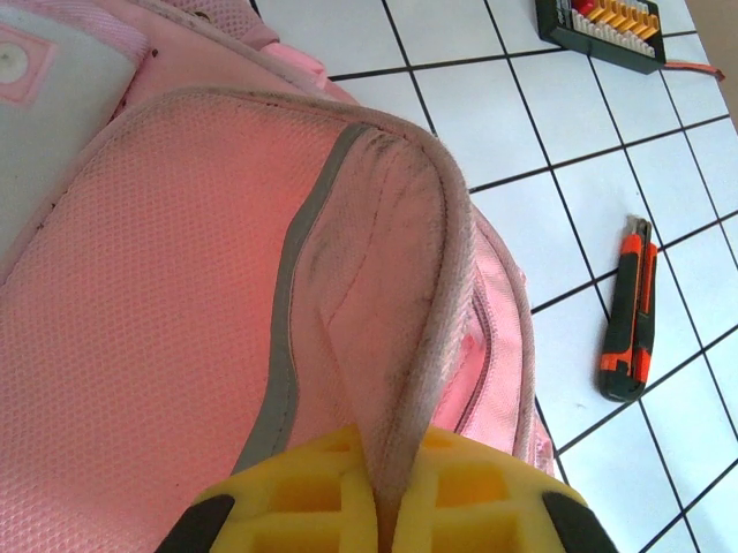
How far is the spot at (x=225, y=356) away from the spot at (x=270, y=274), in mm?
36 mm
Find which of the spot at (x=674, y=194) and the spot at (x=270, y=274) lies farther from the camera.
The spot at (x=674, y=194)
If I'm looking through this camera, how far away is the spot at (x=185, y=40), in mm?
211 mm
Could you estimate how far the spot at (x=106, y=88) is from the camera, in mm?
205 mm
Let me know the depth of the spot at (x=225, y=356). (in mm)
178 mm
Work out how far the spot at (x=314, y=129) is from the camera's viewpoint. (in mm)
178 mm
